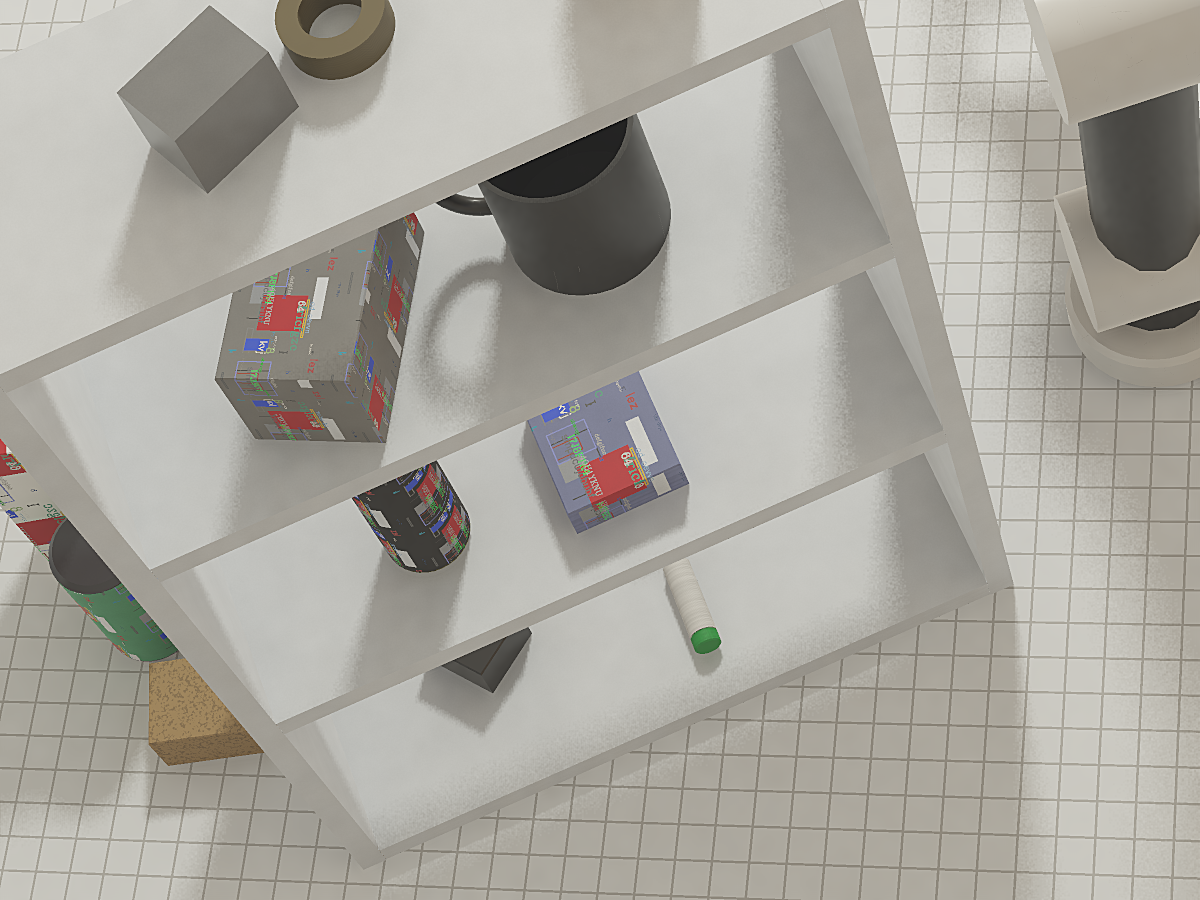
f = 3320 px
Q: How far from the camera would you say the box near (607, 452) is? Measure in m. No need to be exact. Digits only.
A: 1.9
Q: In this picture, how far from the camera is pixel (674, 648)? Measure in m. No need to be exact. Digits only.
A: 2.2
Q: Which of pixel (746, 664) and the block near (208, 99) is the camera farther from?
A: pixel (746, 664)
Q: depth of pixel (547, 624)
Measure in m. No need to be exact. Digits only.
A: 2.2
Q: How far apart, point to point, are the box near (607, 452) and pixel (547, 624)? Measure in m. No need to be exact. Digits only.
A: 0.3
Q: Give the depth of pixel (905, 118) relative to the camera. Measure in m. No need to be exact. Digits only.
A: 2.3
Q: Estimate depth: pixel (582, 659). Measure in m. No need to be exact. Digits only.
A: 2.2
